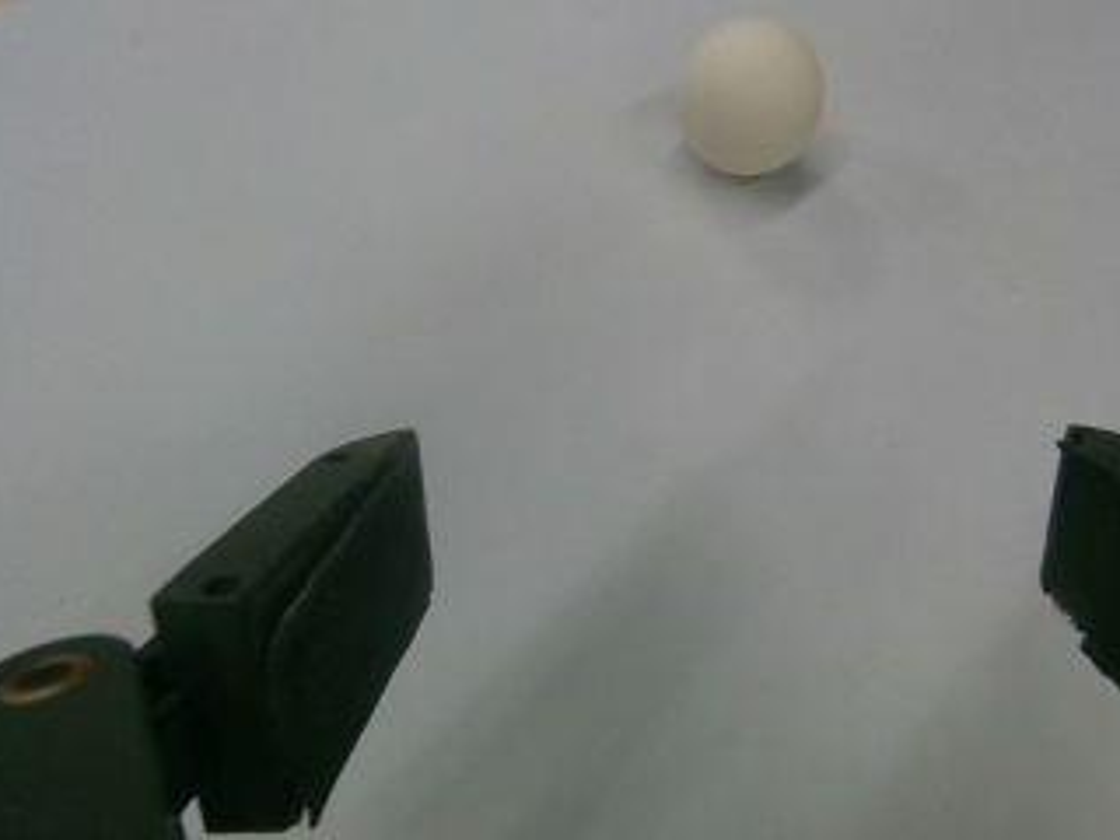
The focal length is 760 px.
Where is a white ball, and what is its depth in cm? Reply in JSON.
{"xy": [750, 75], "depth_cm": 18.7}
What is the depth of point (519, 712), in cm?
13.9
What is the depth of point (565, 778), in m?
0.134
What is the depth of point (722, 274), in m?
0.198
